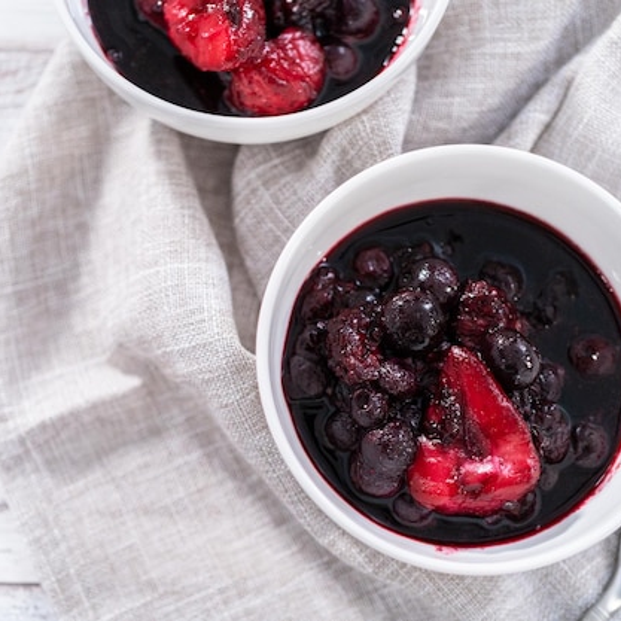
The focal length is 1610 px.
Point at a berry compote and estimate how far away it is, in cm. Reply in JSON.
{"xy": [460, 373], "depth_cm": 40.9}
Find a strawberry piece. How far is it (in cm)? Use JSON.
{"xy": [472, 444], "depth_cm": 40.8}
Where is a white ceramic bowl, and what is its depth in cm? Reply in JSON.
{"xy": [608, 256], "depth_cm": 43.3}
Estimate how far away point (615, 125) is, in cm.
46.7
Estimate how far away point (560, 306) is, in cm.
43.1
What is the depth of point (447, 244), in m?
0.43
